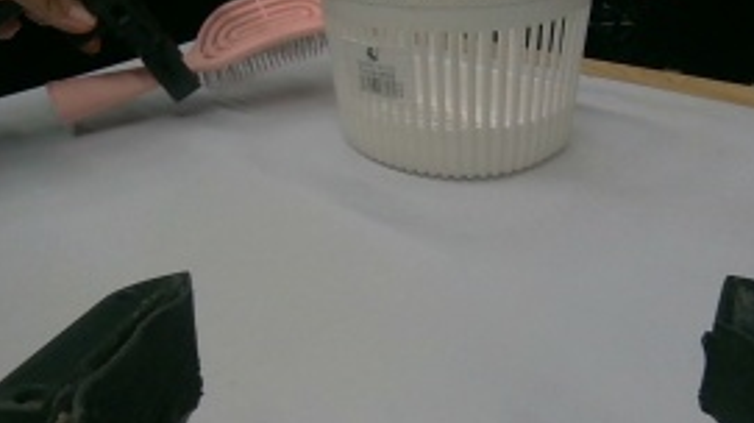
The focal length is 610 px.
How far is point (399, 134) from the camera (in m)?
0.339
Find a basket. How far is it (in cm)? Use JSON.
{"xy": [454, 82], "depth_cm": 30.6}
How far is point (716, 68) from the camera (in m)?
1.733
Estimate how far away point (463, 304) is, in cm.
25.7
